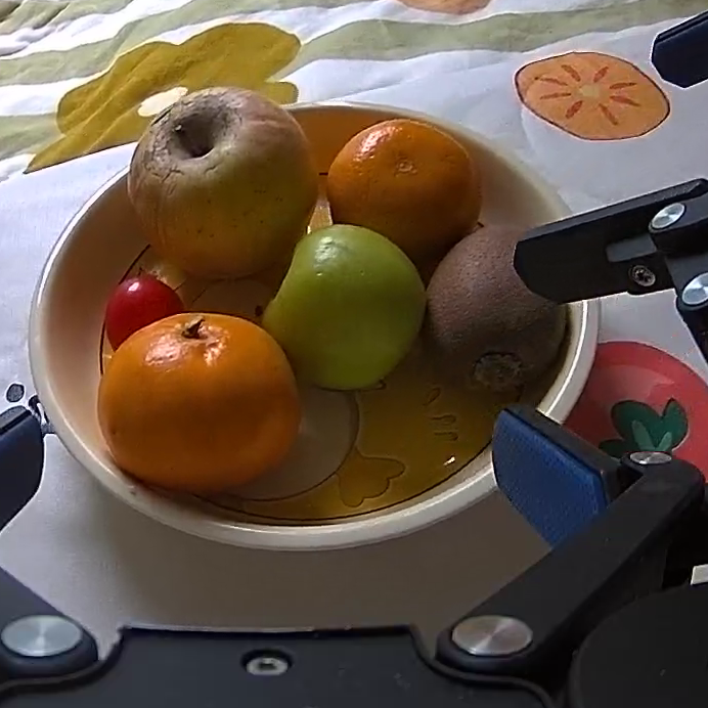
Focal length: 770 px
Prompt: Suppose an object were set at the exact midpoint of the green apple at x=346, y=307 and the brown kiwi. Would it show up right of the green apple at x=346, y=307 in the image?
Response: yes

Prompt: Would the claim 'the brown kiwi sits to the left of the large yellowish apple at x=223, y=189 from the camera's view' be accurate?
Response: no

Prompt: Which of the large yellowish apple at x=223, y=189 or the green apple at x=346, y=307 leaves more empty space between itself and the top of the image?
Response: the green apple

